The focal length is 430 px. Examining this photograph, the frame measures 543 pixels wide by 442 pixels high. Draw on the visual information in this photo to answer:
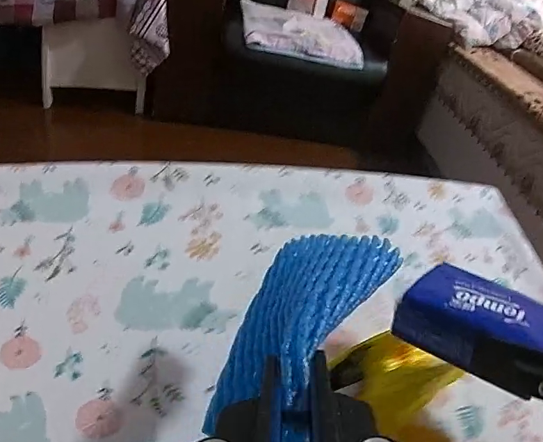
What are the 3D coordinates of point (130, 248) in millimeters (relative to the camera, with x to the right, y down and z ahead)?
(-90, 17, 261)

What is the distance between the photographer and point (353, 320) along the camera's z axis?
0.832 feet

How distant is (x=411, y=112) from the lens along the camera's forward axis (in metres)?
1.390

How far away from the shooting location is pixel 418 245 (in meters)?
0.325

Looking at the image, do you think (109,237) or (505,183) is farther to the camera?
(505,183)

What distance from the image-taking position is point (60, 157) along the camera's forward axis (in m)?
1.155

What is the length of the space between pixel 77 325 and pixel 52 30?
4.356ft

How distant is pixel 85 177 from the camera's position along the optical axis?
29.2 cm

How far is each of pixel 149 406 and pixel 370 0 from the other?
1.678 metres

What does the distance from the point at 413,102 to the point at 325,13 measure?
1.585 ft

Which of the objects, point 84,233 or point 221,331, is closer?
point 221,331

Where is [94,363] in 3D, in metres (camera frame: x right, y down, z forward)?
(-0.091, 0.071, 0.197)

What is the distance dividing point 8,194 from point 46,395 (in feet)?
0.520

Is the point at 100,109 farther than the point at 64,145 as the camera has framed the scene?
Yes

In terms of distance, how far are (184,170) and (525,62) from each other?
138.1 cm

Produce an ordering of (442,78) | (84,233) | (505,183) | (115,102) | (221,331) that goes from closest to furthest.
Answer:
(221,331), (84,233), (505,183), (442,78), (115,102)

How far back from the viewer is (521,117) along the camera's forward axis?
3.062 feet

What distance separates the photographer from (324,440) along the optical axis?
2.93 inches

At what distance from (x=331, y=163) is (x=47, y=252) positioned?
119.1cm

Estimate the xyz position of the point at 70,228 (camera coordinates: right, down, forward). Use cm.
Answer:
(-13.3, 0.3, 26.2)

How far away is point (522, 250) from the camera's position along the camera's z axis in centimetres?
34.6

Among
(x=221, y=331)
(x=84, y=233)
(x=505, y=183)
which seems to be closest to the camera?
(x=221, y=331)

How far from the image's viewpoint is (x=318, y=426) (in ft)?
0.263
